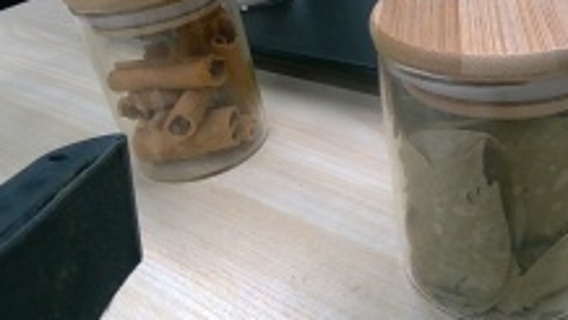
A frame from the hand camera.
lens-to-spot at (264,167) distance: 23.3 cm.
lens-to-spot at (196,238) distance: 20.4 cm.
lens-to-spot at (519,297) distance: 14.4 cm.
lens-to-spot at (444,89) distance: 11.8 cm.
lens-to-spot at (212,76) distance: 22.3 cm.
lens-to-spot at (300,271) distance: 18.0 cm.
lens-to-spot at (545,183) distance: 12.6 cm.
